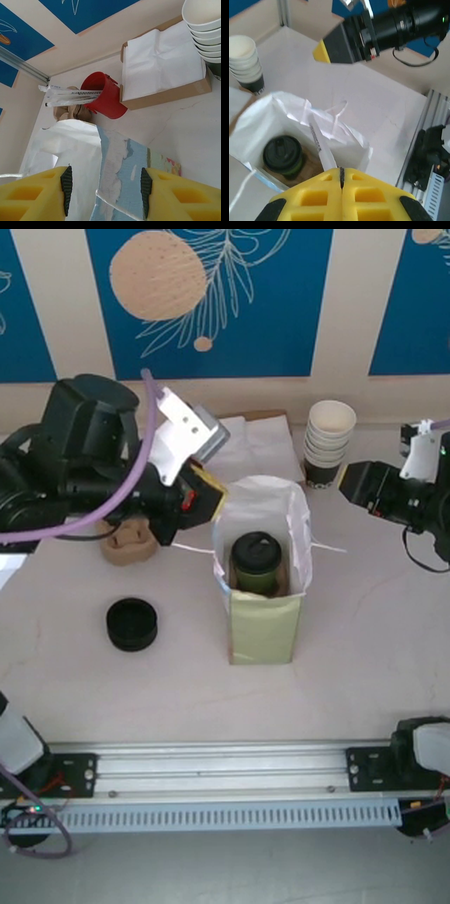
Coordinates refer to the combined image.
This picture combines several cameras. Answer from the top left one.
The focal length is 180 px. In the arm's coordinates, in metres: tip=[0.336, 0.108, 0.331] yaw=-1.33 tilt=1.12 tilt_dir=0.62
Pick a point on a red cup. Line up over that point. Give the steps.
Red cup: at (106, 95)
Spot straight below the gripper: (217, 203)
Error right in the picture ≈ -0.169 m
Error up in the picture ≈ 0.242 m
Picture right, in the arm's axes = (cos(yaw), sin(yaw)) = (cos(-1.33), sin(-1.33)) = (0.238, -0.971)
Picture up, in the arm's axes = (-sin(yaw), cos(yaw)) = (0.971, 0.238)
Move = error right × picture right + error up × picture up = -0.169 × (0.238, -0.971) + 0.242 × (0.971, 0.238) = (0.195, 0.222) m
Goal = tip + move = (0.336, 0.108) + (0.195, 0.222) = (0.531, 0.330) m
Distance to move = √(0.195² + 0.222²) = 0.295 m
Lined up before moving (within 0.02 m)? 0.295 ≥ 0.02, so no
